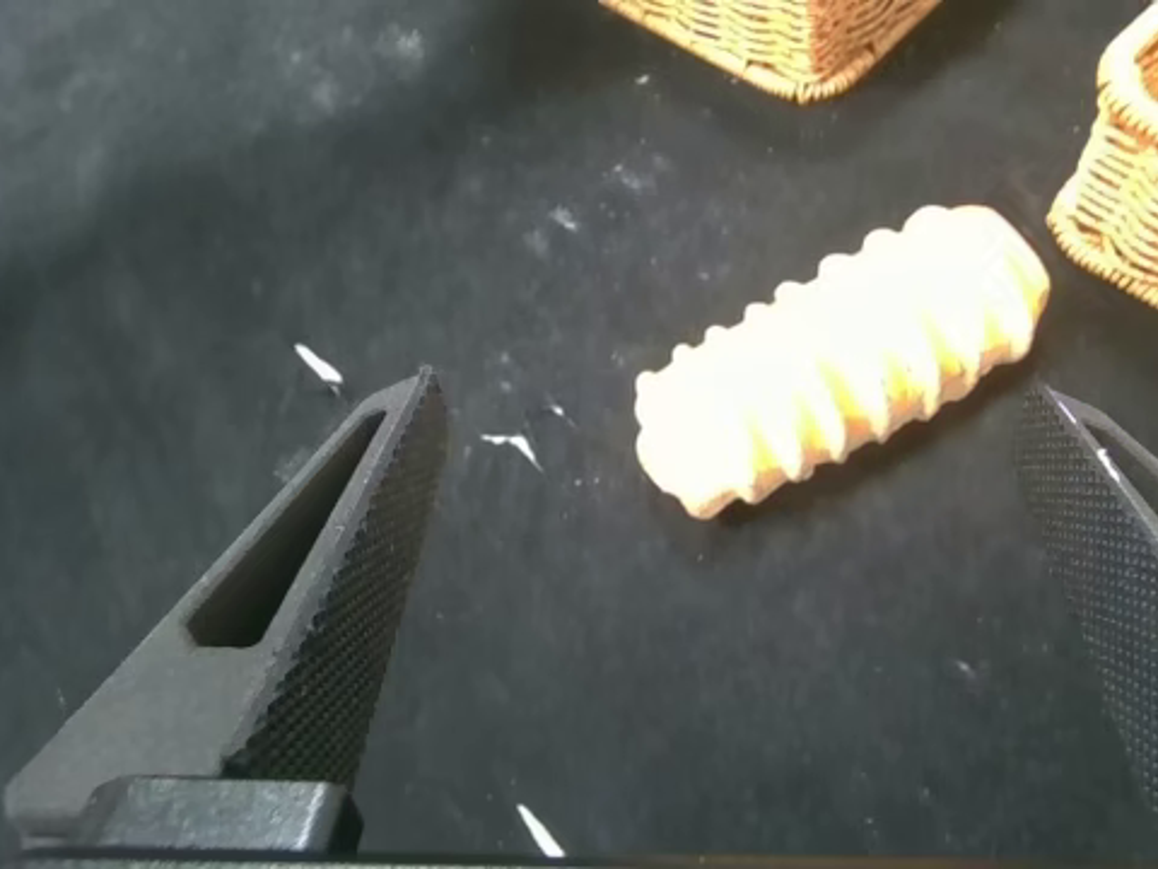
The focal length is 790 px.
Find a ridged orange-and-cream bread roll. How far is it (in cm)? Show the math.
Location: (872, 346)
Opposite edges: (648, 475), (1029, 247)
Size in the image = sqrt((1029 - 648)^2 + (475 - 247)^2) = 444 px
Physical size ≈ 14.6 cm
Distance from the camera = focal length * physical size / size in the image = 790 * 14.6 / 444 = 26.0 cm
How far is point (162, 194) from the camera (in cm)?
39.8
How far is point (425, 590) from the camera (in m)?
0.276
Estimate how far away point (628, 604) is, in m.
0.260
